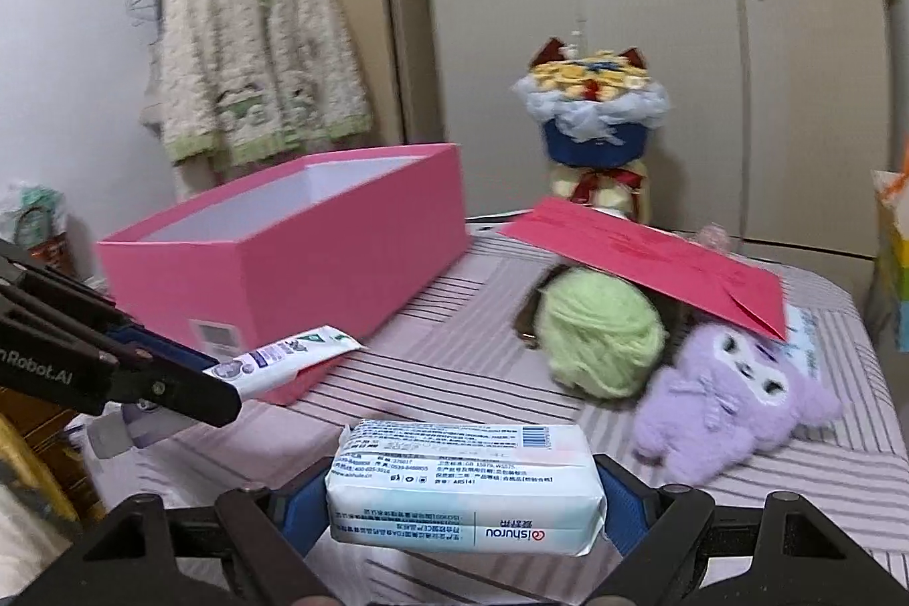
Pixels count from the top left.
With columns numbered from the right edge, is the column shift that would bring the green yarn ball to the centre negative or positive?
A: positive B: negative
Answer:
A: positive
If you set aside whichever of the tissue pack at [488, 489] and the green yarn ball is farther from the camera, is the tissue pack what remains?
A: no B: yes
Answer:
B: yes
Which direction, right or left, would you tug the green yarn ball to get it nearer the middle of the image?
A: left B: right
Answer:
A: left
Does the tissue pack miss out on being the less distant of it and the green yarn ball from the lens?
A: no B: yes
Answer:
A: no
